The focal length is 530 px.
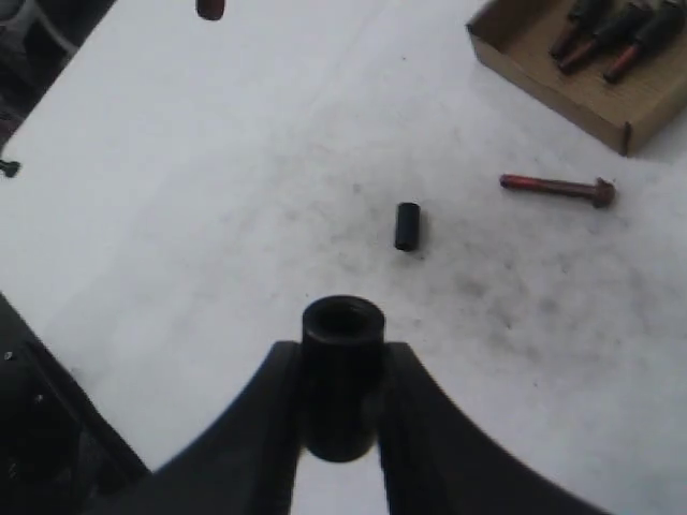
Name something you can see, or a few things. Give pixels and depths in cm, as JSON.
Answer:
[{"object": "loose bolt", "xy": [556, 189], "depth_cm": 36.6}, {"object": "box", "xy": [547, 91], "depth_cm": 38.0}, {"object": "loose sleeve", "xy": [408, 227], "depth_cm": 39.5}, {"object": "black sleeve", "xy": [340, 323], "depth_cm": 11.4}]

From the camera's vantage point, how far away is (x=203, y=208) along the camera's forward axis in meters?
0.510

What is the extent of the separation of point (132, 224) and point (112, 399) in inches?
6.80

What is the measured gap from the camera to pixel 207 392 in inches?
16.93

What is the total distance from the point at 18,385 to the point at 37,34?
1.644 m

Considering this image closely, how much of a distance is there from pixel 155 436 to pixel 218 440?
1.330 ft

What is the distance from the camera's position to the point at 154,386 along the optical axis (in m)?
0.455

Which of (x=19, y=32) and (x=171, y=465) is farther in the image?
(x=19, y=32)

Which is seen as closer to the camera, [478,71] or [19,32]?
[478,71]

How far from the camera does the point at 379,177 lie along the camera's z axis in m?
0.441

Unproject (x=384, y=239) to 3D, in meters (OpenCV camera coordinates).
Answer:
(0.031, 0.004, 0.417)

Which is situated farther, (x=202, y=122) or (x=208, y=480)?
(x=202, y=122)

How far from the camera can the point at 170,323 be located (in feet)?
1.554

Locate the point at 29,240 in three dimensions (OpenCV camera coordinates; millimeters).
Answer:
(-357, 6, 602)

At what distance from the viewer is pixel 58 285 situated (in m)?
0.553

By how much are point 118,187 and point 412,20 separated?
350 millimetres

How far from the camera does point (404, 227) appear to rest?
39.6cm

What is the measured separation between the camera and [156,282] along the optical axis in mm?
499
